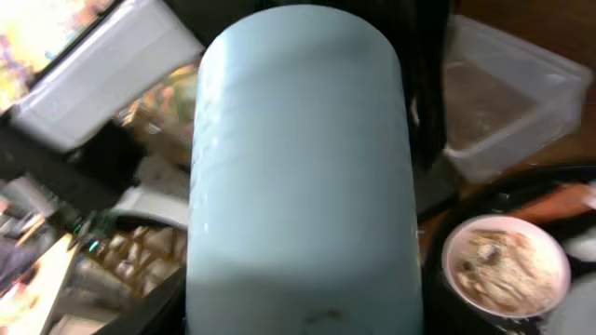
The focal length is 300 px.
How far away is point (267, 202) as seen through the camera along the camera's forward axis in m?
0.072

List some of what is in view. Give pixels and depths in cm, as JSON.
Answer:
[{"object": "small blue cup", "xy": [303, 167], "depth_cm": 7.4}]

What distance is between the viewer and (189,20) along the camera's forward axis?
20.2 centimetres

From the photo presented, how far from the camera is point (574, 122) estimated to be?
43.4cm

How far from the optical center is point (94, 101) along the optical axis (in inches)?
9.88

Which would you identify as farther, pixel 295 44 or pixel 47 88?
pixel 47 88

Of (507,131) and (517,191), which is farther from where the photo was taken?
(507,131)

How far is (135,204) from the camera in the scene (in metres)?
0.337

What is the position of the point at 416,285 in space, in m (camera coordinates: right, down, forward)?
(0.032, 0.032, 0.080)

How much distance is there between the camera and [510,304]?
0.345 meters

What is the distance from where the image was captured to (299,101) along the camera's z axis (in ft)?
0.256

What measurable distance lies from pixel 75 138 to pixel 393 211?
0.303 meters

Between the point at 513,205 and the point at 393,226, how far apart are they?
44.6 centimetres

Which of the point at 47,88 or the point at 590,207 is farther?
the point at 590,207

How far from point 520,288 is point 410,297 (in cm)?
37.6

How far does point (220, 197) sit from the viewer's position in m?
0.078

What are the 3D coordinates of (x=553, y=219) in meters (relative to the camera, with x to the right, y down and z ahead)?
(0.329, 0.067, 0.381)

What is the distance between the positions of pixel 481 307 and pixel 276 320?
0.386 meters
